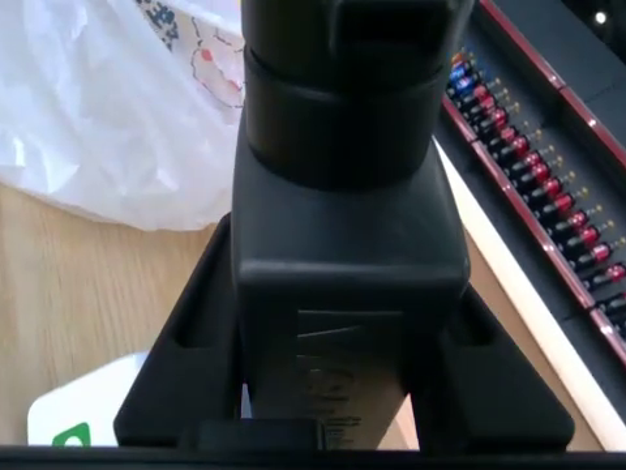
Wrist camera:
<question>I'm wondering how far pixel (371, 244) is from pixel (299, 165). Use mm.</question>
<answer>approx 17 mm</answer>
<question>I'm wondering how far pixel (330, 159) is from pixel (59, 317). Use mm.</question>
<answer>approx 166 mm</answer>
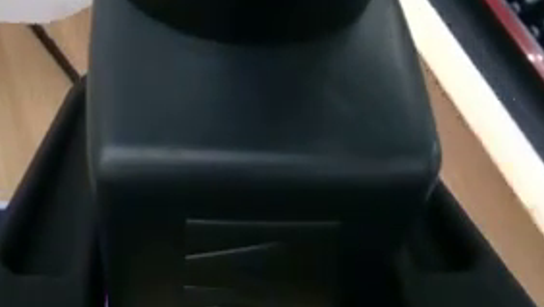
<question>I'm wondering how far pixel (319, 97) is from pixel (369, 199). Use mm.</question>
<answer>approx 12 mm</answer>
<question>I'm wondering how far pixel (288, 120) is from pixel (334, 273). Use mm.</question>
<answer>approx 23 mm</answer>
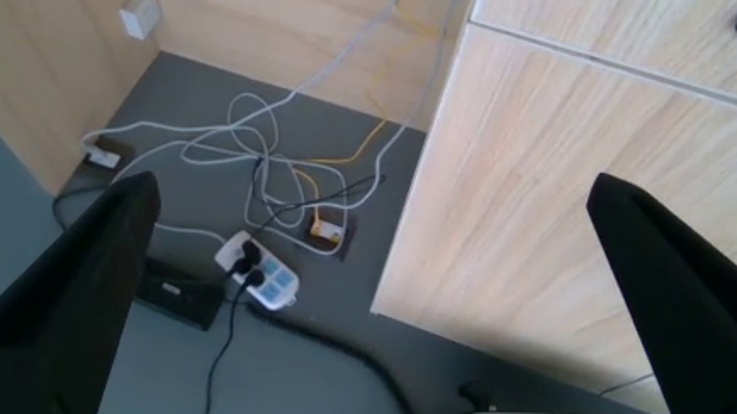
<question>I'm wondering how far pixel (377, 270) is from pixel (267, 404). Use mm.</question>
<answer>approx 307 mm</answer>
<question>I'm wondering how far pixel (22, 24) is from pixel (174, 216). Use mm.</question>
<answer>approx 405 mm</answer>
